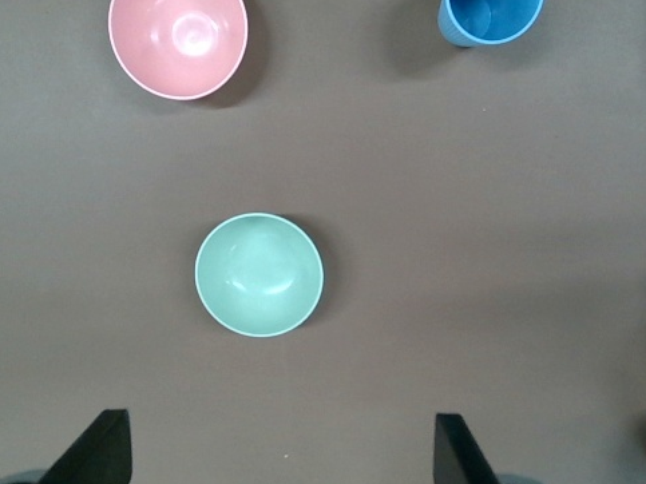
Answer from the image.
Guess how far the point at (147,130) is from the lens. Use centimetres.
Approximately 56.9 cm.
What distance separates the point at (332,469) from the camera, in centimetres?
Approximately 65.5 cm.
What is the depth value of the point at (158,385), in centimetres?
Approximately 63.6 cm.
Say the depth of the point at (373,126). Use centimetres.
Approximately 56.2 cm.
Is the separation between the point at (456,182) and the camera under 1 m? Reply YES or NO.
YES.
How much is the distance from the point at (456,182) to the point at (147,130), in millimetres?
Approximately 346 mm.
